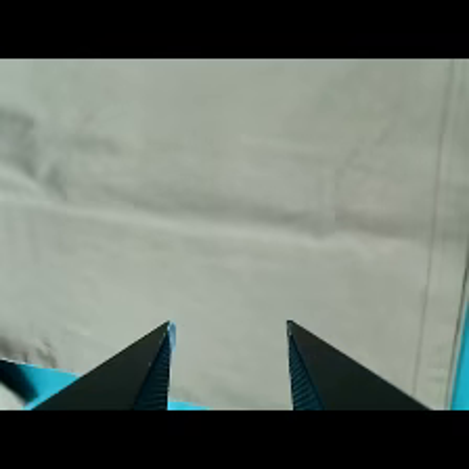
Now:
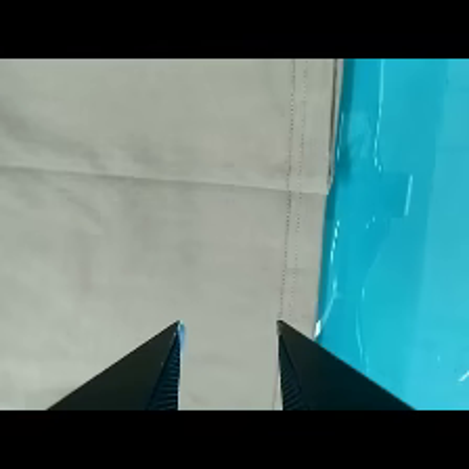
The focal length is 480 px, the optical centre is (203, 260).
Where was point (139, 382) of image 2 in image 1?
on the gripper
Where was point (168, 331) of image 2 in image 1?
on the gripper
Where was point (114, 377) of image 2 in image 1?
on the gripper
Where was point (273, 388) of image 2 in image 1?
hidden
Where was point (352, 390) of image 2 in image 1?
on the gripper
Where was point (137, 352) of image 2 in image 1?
on the gripper
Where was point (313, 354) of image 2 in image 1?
on the gripper
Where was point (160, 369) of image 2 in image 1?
on the gripper
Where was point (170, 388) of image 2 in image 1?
on the gripper
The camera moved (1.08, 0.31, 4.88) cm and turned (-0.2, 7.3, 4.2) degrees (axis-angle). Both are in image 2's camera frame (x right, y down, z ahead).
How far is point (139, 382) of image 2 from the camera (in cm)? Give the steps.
In image 1: it moves with the camera, so can't triangulate
Depth by eye ≈ 12.0 cm
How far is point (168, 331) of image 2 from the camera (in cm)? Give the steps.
In image 1: it moves with the camera, so can't triangulate
Depth by eye ≈ 15.9 cm
